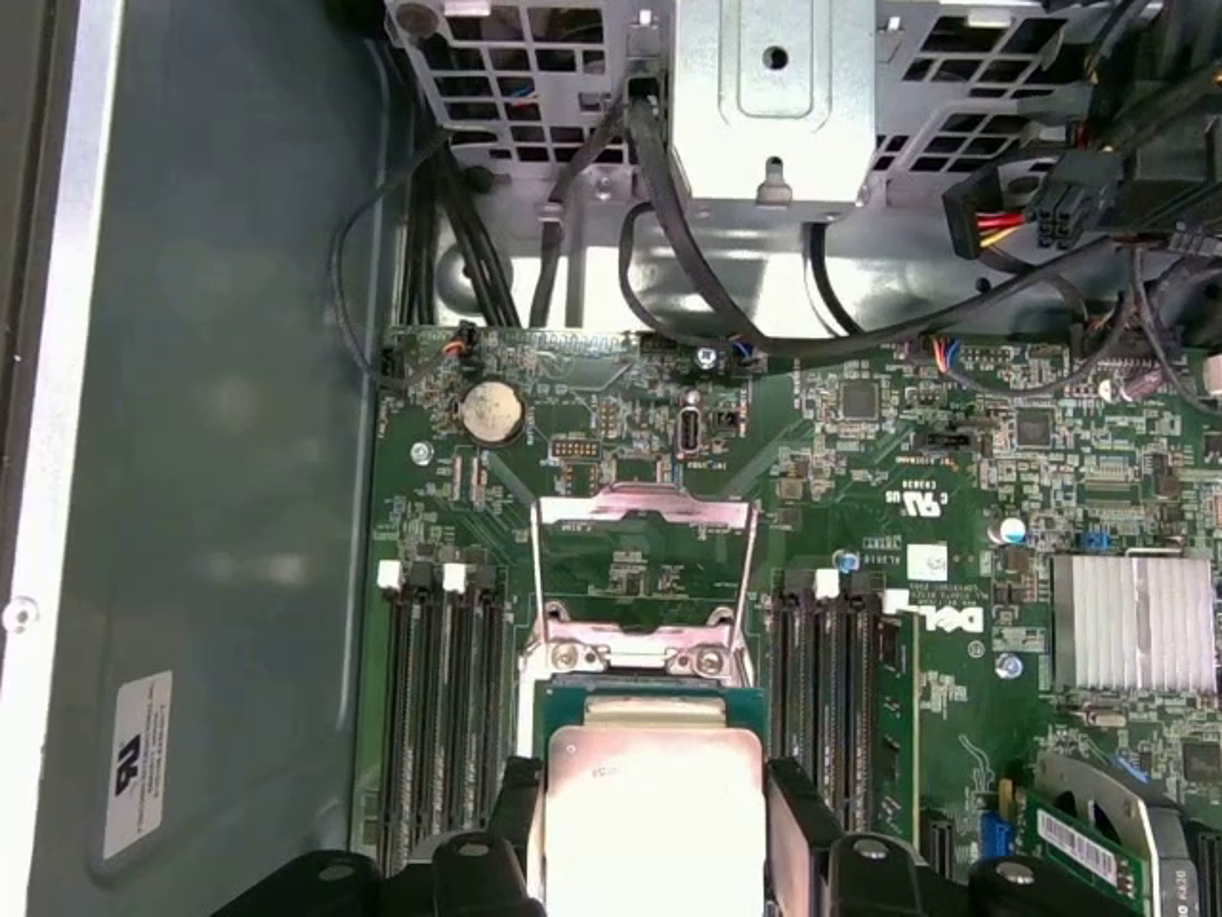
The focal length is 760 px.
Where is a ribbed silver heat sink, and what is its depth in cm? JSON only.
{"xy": [1133, 619], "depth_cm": 23.4}
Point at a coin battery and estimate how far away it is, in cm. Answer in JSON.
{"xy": [493, 409], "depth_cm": 25.1}
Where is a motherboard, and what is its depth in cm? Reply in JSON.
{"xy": [860, 478], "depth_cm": 25.1}
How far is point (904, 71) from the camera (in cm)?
21.0
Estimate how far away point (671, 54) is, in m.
0.183
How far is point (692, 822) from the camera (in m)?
0.142
